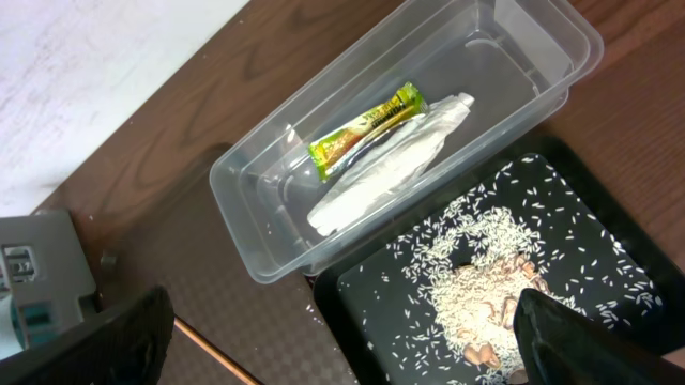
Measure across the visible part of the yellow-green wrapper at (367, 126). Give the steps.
Physical size ≈ 13.2 cm
Opposite edges: (315, 164), (418, 90)
Apparent size = √((418 − 315)² + (164 − 90)²) = 127 px
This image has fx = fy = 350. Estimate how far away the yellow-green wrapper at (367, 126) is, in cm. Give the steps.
Distance from the camera = focal length × physical size ÷ apparent size = 350 × 13.2 ÷ 127 = 36.4 cm
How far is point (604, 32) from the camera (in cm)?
31.2
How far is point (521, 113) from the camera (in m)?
0.26
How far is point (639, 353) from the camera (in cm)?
6.2
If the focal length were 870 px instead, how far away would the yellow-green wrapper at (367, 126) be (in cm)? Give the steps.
Distance from the camera = focal length × physical size ÷ apparent size = 870 × 13.2 ÷ 127 = 90.4 cm
